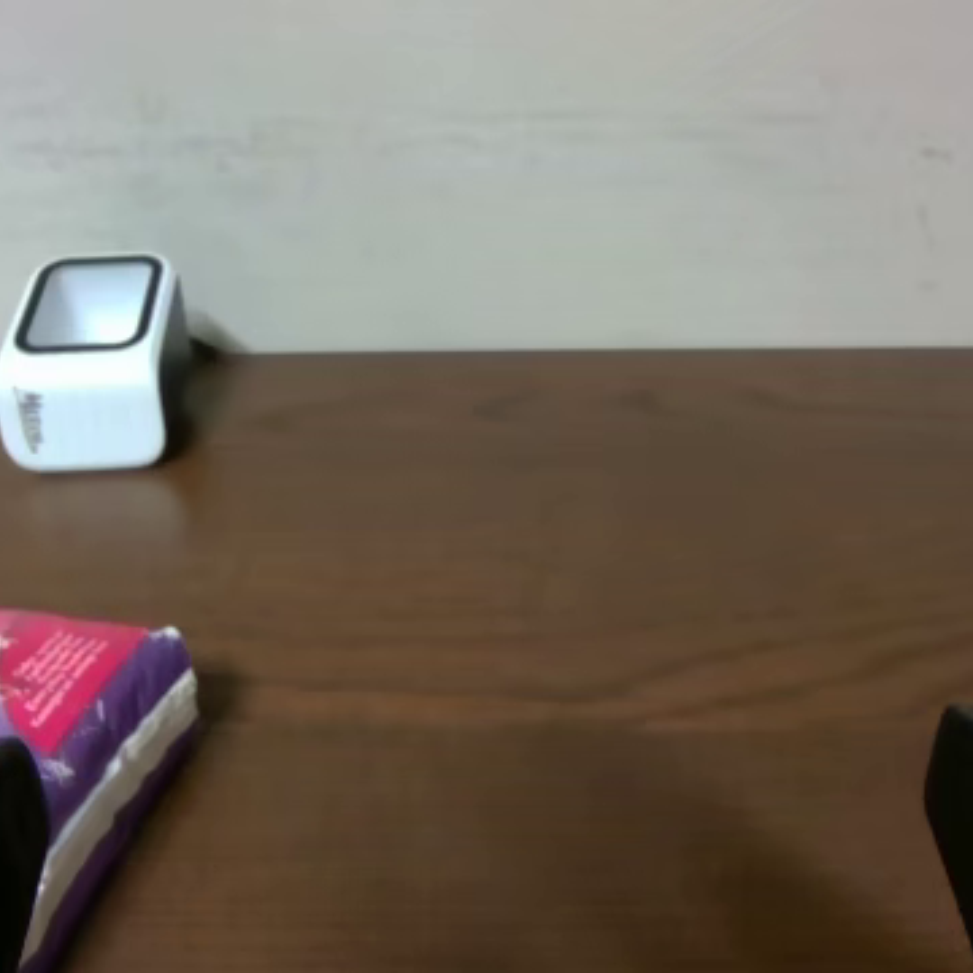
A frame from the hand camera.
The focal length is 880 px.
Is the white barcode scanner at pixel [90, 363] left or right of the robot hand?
left
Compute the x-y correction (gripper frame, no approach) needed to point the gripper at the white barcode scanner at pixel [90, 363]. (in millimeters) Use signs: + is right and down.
(-198, 62)
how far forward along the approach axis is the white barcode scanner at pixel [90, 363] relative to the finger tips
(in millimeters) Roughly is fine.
368
